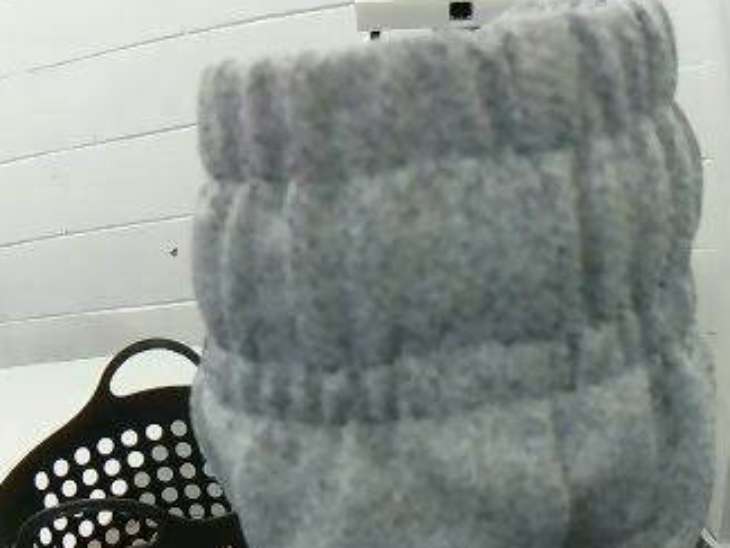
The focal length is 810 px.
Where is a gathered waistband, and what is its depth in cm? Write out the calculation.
Location: (459, 216)
Edges: (410, 40), (477, 403)
Apparent size = √((477 − 410)² + (403 − 40)²) = 369 px
Actual size ≈ 3.4 cm
Depth = focal length × actual size ÷ apparent size = 810 × 3.4 ÷ 369 = 7.5 cm
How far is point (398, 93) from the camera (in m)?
0.068
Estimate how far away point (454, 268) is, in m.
0.071
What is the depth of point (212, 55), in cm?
159.6
